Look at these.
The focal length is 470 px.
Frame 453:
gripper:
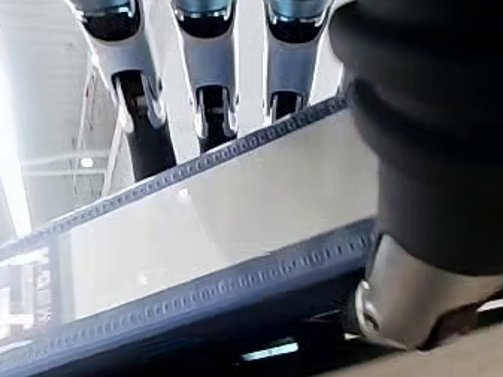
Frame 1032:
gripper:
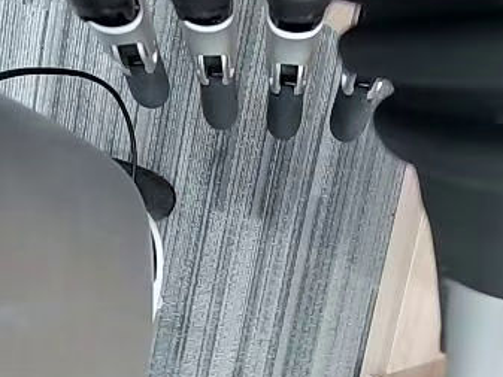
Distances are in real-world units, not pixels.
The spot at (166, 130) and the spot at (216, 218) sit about 13.5cm from each other.
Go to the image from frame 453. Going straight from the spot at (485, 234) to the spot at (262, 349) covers 7.9cm.
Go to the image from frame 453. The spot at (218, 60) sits 15.4cm from the camera.
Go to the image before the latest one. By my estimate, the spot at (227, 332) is 10.6cm from the camera.
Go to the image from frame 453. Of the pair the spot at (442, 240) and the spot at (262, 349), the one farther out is the spot at (262, 349).
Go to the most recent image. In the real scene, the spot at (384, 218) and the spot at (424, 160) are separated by 67.2cm, point to point.
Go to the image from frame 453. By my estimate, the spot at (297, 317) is 11.0cm from the camera.
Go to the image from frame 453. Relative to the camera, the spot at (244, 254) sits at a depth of 10.3cm.
